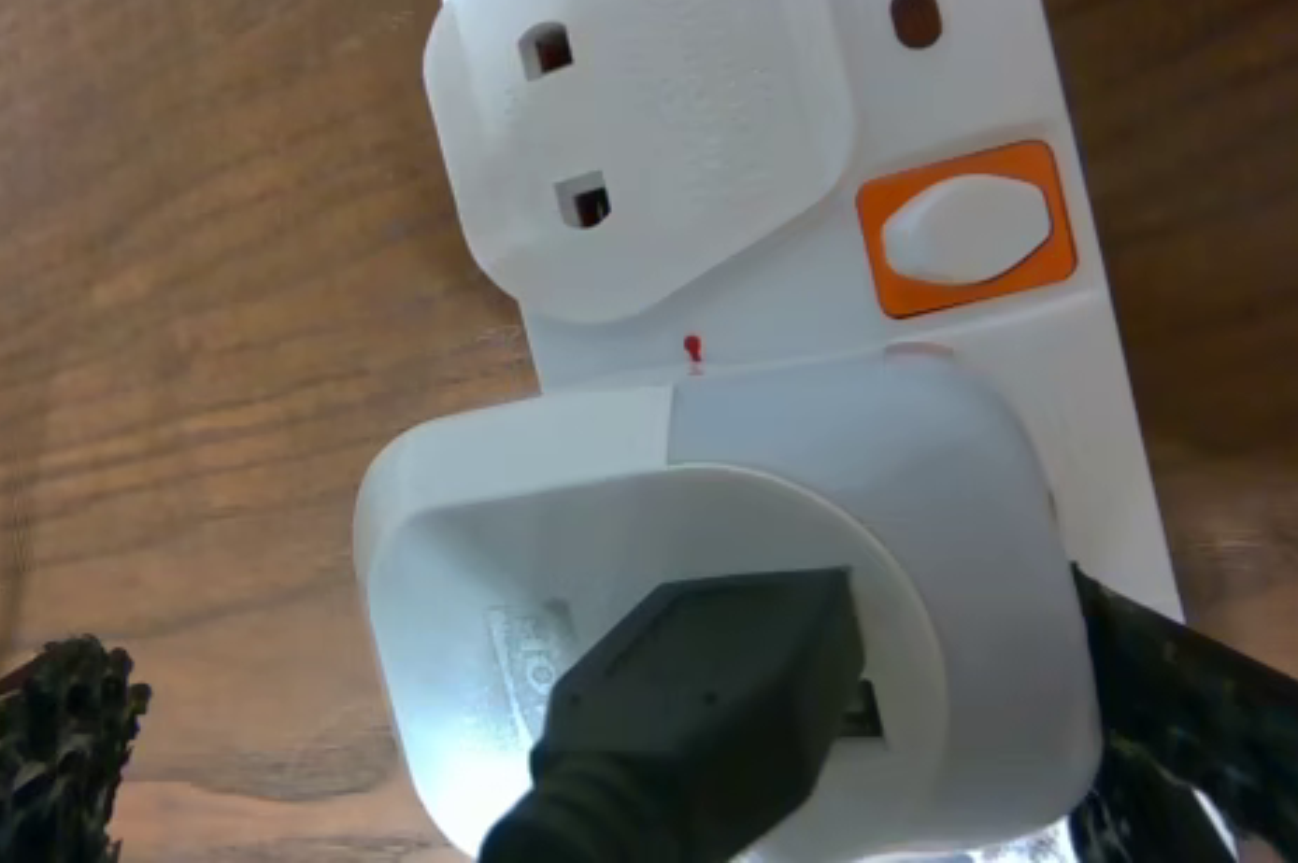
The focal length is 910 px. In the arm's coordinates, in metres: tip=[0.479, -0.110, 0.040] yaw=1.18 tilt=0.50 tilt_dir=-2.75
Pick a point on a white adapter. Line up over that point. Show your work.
White adapter: at (747, 82)
Where the gripper would land: (538, 687)
Gap right in the picture ≈ 0.018 m
Gap up in the picture ≈ 0.065 m
Picture right, in the arm's axes = (cos(yaw), sin(yaw)) = (cos(1.18), sin(1.18)) = (0.381, 0.925)
Picture up, in the arm's axes = (-sin(yaw), cos(yaw)) = (-0.925, 0.381)
Move = gap right · picture right + gap up · picture up = 0.018 · (0.381, 0.925) + 0.065 · (-0.925, 0.381) = (-0.053, 0.041) m
Goal = tip + move = (0.479, -0.110) + (-0.053, 0.041) = (0.426, -0.069) m
Length of the move = √((-0.053)² + 0.041²) = 0.067 m
Lined up before moving (within 0.02 m)? 0.067 ≥ 0.02, so no
